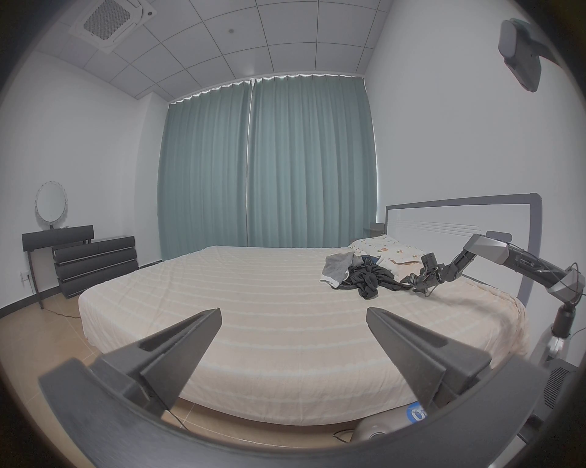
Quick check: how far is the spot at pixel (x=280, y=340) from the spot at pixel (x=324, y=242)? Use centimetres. 170.1 cm
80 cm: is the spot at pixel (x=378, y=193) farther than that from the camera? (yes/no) yes
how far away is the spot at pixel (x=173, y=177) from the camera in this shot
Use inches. 80.9 in
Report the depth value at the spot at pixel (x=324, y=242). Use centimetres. 201.5 cm
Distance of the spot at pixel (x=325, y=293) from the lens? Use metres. 0.664 m
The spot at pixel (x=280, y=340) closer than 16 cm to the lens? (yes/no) no
